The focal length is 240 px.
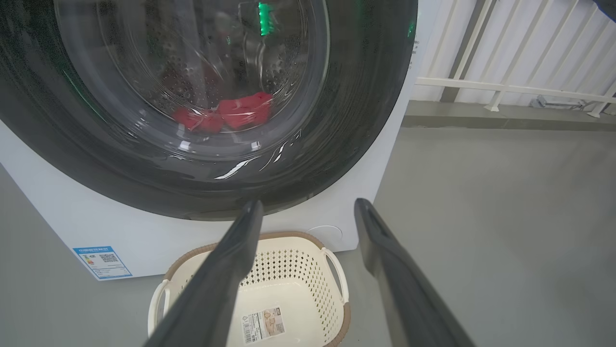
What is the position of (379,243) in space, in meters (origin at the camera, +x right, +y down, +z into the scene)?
(0.024, 0.018, 0.078)

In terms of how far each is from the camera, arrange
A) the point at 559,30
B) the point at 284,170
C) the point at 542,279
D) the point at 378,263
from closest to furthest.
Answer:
the point at 378,263, the point at 284,170, the point at 542,279, the point at 559,30

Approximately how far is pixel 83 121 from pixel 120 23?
0.449 ft

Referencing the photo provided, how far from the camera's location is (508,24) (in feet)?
4.02

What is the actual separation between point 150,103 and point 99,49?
0.303 feet

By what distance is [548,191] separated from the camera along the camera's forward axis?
1004mm

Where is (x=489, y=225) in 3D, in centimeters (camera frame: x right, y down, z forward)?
(63.6, 13.0, 80.6)

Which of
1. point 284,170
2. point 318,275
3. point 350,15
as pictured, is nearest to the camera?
point 350,15

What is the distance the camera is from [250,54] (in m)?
0.36

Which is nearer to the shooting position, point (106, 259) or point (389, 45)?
point (389, 45)

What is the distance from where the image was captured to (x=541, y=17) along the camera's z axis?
1.20 m

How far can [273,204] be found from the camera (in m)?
0.40

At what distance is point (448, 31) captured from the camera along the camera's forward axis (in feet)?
4.31

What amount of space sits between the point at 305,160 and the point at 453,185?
0.87 metres

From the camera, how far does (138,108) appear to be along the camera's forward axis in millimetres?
350

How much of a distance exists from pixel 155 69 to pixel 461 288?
2.689 feet

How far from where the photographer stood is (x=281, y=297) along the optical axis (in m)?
0.55

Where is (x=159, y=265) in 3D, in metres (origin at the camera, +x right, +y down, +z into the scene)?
(-0.331, 0.172, 0.516)

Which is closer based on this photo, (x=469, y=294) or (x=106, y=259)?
(x=106, y=259)

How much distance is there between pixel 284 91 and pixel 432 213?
2.284ft

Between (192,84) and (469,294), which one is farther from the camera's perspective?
(469,294)

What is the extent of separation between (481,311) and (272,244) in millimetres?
536

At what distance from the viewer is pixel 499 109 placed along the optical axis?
1.58 m
